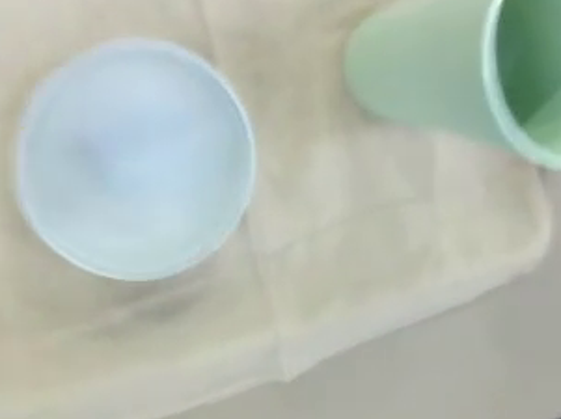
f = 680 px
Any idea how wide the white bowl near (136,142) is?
121 millimetres
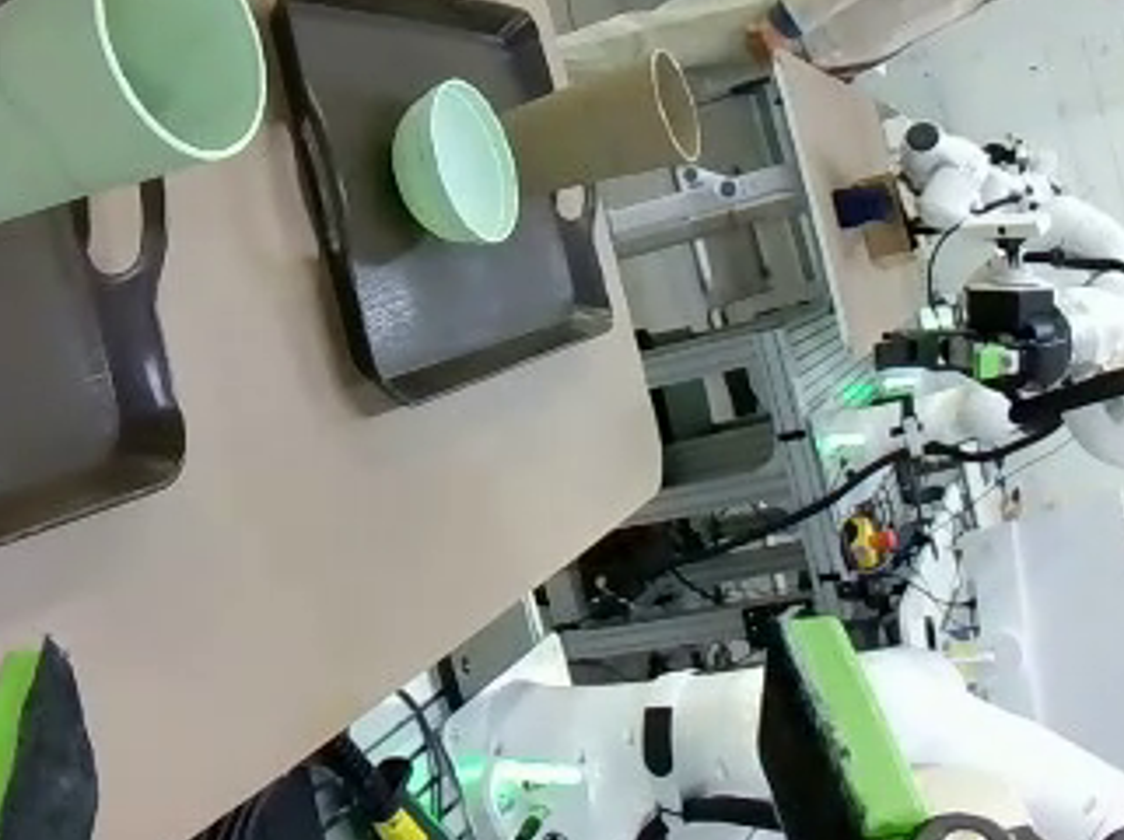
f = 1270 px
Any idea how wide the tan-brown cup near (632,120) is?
68 millimetres
